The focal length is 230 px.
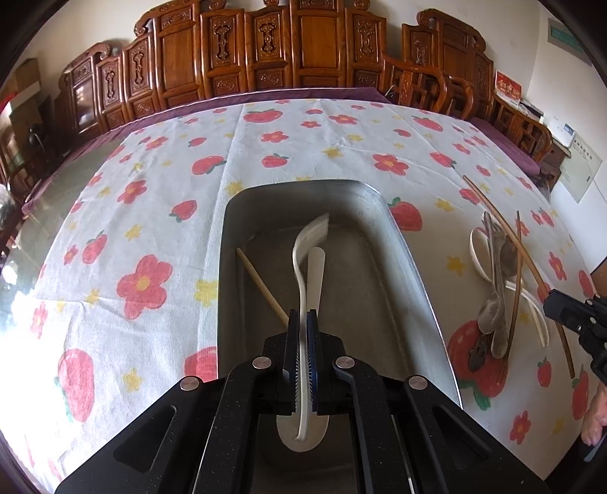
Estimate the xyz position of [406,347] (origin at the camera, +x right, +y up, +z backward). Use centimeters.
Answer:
(7.7, -6.6, -15.3)

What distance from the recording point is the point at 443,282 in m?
0.190

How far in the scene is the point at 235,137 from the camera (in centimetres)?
34.4

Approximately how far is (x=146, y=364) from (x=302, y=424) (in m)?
0.132

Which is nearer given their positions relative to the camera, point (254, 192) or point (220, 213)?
point (254, 192)

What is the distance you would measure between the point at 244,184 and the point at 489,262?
0.289m

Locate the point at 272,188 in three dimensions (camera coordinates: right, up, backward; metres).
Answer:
(-0.024, 0.056, -0.181)

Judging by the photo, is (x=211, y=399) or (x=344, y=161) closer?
(x=211, y=399)

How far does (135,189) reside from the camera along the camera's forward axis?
27.6cm

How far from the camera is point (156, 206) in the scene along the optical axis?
0.819 feet

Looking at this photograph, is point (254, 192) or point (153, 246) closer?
point (254, 192)

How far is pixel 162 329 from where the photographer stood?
16.3 cm

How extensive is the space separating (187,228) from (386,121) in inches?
16.83

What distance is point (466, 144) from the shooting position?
38.7 centimetres

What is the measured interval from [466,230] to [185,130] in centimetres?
52.2

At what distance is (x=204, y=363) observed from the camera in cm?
15.0

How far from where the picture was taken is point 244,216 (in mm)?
183
